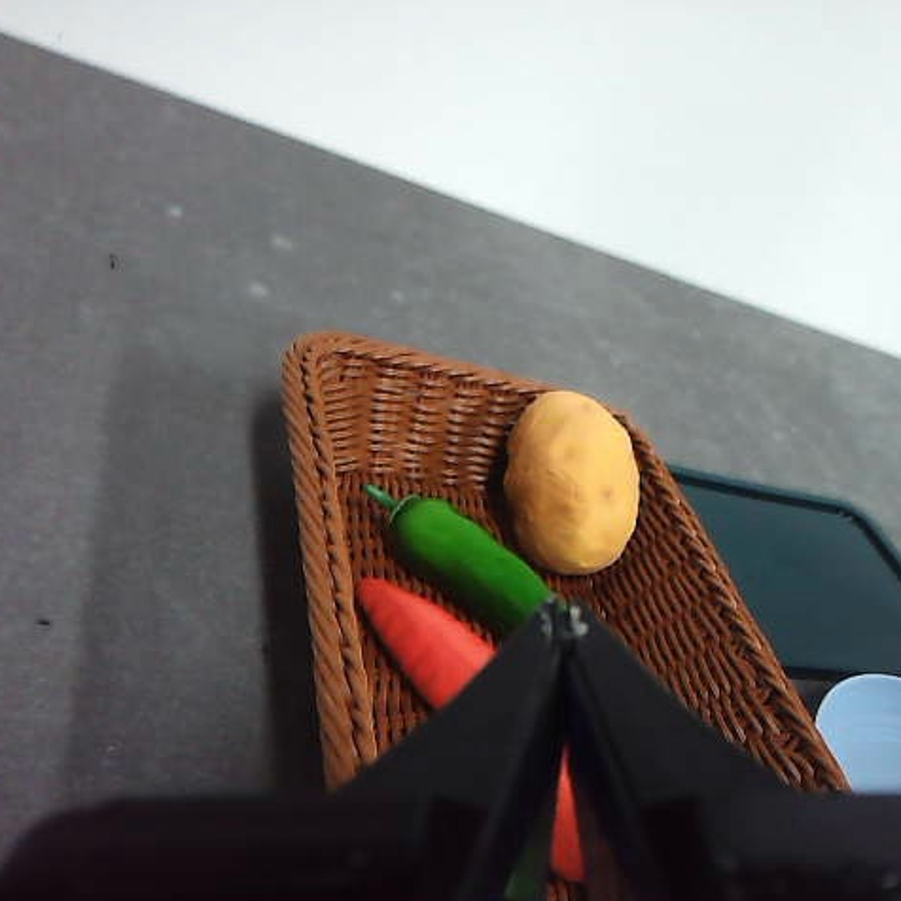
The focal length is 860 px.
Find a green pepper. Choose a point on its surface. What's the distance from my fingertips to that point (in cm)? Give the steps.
Where the fingertips would meet: pixel (562, 629), depth: about 13.3 cm
Green pepper: pixel (445, 547), depth: about 35.5 cm
Forward = object depth - fingertip depth = 35.5 - 13.3 = 22.2 cm
Right of the fingertips: about -4.9 cm
Down from the fingertips: about 1.1 cm
Distance = sqrt(forward^2 + right^2 + down^2) = sqrt(22.2^2 + (-4.9)^2 + 1.1^2) = 22.8 cm
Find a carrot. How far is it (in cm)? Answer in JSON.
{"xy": [438, 652], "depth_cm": 31.2}
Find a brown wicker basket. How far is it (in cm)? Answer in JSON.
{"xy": [400, 417], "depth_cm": 41.6}
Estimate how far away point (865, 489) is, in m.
0.723
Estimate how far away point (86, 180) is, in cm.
50.8
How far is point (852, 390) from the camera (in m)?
0.912
